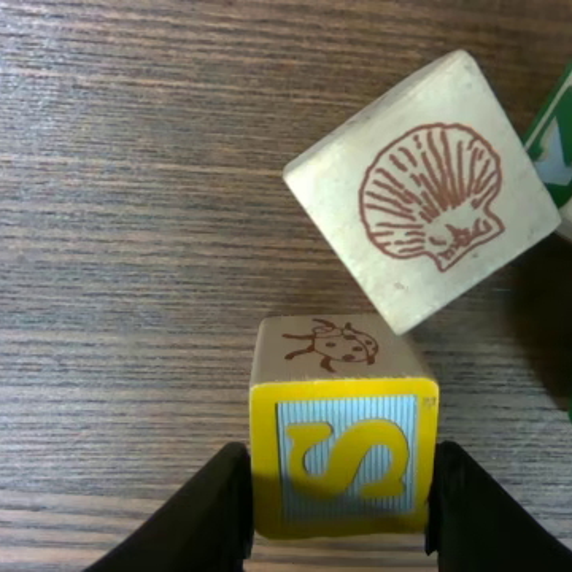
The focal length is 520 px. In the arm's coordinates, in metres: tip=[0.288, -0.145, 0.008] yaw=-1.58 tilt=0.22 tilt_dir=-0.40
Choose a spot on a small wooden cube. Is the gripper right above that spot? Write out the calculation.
Small wooden cube: at (342, 386)
Going straight down, the gripper lands at: (342, 469)
Error right in the picture ≈ -0.001 m
Error up in the picture ≈ 0.022 m
Picture right, in the arm's axes = (cos(yaw), sin(yaw)) = (cos(-1.58), sin(-1.58)) = (-0.009, -1.000)
Picture up, in the arm's axes = (-sin(yaw), cos(yaw)) = (1.000, -0.009)
Move = error right × picture right + error up × picture up = -0.001 × (-0.009, -1.000) + 0.022 × (1.000, -0.009) = (0.022, 0.001) m
Target = tip + move = (0.288, -0.145) + (0.022, 0.001) = (0.310, -0.144) m
Length of the move = √(0.022² + 0.001²) = 0.022 m
Lined up (within 0.02 m)? 0.022 ≥ 0.02, so no
